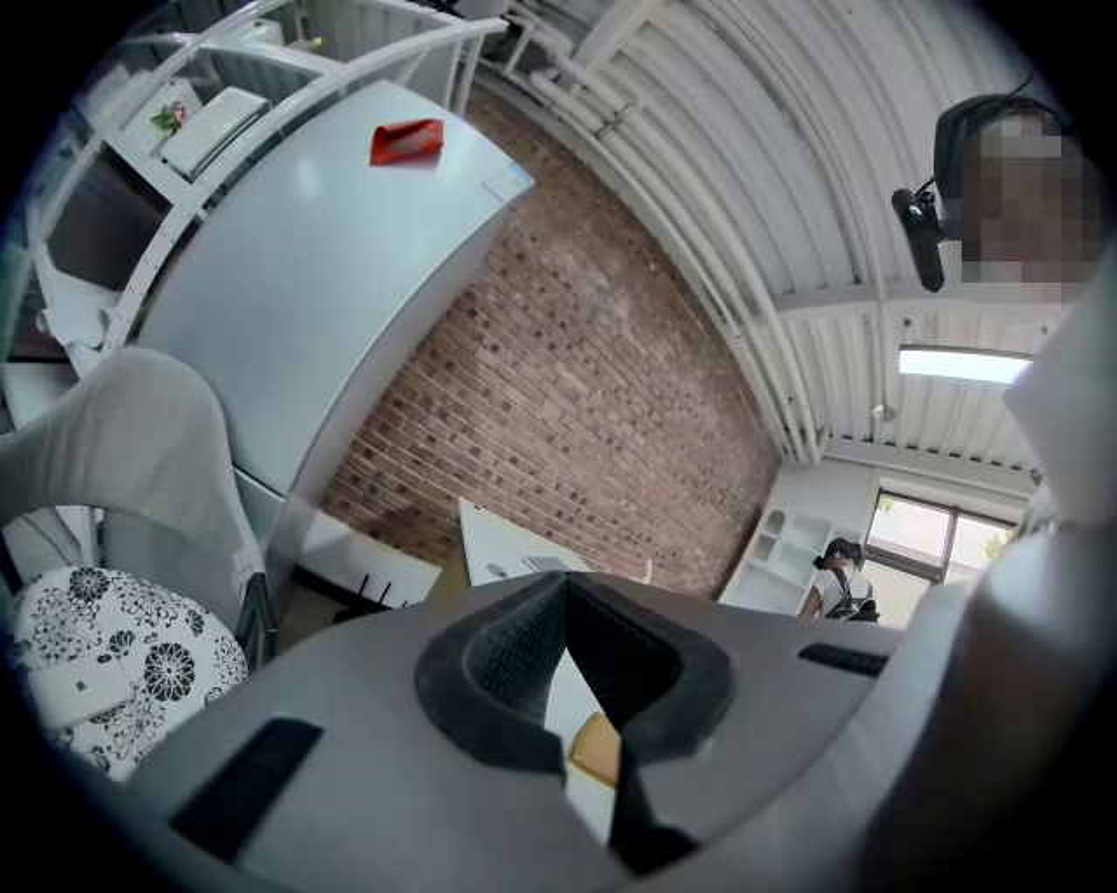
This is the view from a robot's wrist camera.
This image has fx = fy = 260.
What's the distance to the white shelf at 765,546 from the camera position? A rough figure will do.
2217 millimetres.
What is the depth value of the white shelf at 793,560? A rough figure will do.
1988 millimetres.
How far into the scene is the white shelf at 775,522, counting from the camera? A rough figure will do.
2265 millimetres.
